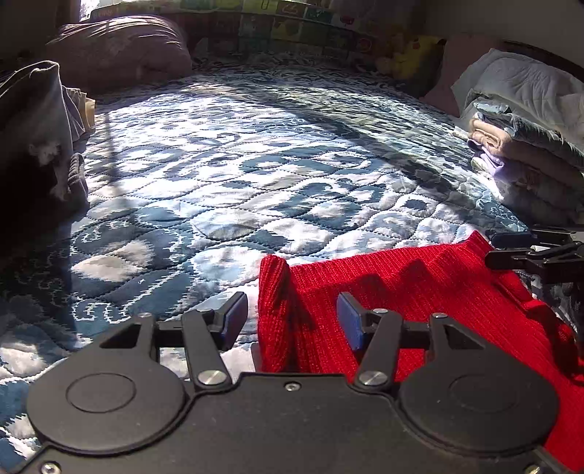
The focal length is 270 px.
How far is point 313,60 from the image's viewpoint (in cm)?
136.7

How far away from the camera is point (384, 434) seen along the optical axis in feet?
0.137

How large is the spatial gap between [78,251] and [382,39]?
6.068 ft

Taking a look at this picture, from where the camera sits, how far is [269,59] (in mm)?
1241

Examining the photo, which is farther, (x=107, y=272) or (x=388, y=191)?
(x=388, y=191)

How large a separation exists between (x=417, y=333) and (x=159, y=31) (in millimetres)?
1158

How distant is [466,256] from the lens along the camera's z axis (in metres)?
0.229

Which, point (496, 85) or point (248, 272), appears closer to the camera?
point (248, 272)

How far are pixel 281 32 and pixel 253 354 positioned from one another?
1.592 metres

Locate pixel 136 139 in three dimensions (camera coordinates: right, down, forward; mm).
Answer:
(-254, -156, 370)

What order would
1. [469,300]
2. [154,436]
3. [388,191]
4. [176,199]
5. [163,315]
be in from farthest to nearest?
[388,191], [176,199], [469,300], [163,315], [154,436]

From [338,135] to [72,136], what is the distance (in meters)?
0.447

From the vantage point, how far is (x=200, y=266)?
195mm

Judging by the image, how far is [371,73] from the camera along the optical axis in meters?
1.415

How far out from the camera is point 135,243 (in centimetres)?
20.1

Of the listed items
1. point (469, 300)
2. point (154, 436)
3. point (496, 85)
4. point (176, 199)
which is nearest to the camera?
point (154, 436)

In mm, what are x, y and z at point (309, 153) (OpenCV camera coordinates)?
(22, -114, 368)

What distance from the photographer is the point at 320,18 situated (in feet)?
3.815

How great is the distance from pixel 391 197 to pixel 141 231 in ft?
0.905

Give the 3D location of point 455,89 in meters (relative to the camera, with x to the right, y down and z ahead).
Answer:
(0.721, -0.650, 0.925)

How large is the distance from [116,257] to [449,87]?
140.6cm

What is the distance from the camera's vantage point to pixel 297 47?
129.9 centimetres

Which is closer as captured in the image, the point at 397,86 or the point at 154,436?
the point at 154,436
